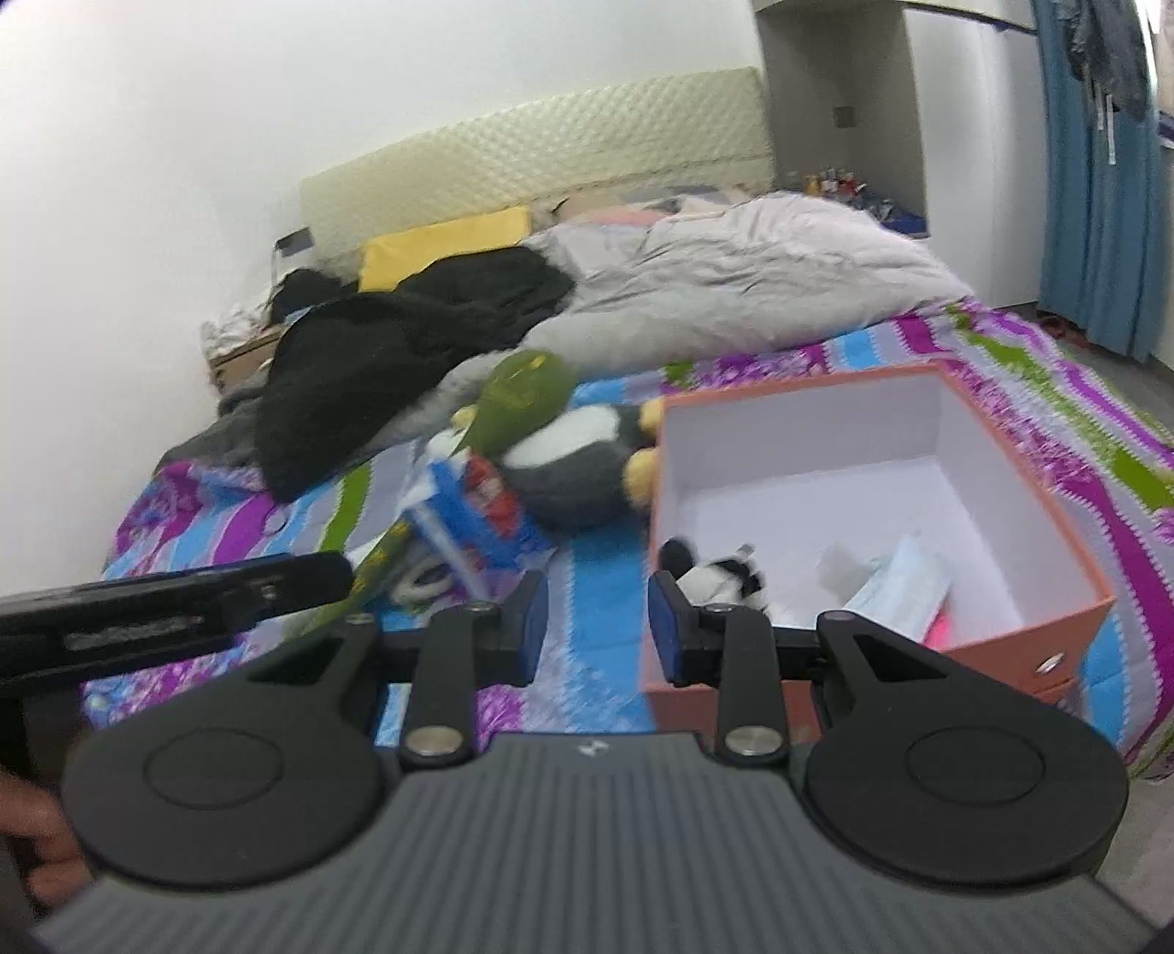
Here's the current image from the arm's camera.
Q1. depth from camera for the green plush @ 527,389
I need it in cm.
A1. 57

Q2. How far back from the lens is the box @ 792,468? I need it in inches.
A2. 23

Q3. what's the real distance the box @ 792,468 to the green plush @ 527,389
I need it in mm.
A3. 301

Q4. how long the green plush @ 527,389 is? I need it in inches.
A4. 5

